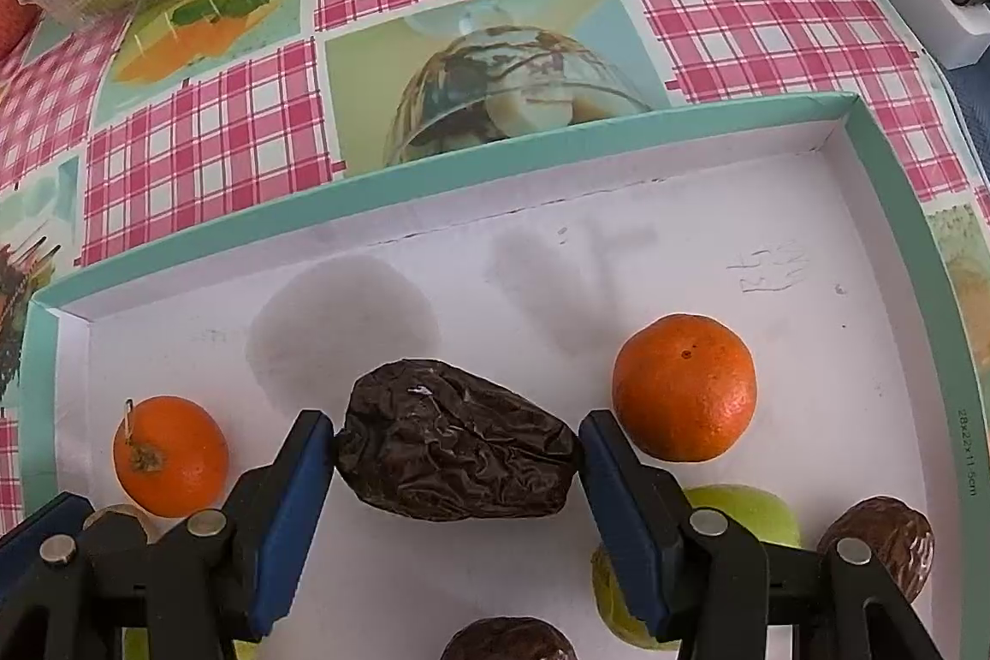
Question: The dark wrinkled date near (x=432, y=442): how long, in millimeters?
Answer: around 51 millimeters

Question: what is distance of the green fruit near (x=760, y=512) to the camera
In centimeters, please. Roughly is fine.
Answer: Roughly 9 centimeters.

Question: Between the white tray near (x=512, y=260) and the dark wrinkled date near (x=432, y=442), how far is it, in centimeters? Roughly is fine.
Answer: About 6 centimeters, straight-line.

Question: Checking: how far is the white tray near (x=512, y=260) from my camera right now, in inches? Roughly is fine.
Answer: That's 6 inches.

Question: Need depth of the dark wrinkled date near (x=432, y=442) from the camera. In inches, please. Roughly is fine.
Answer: Around 4 inches.

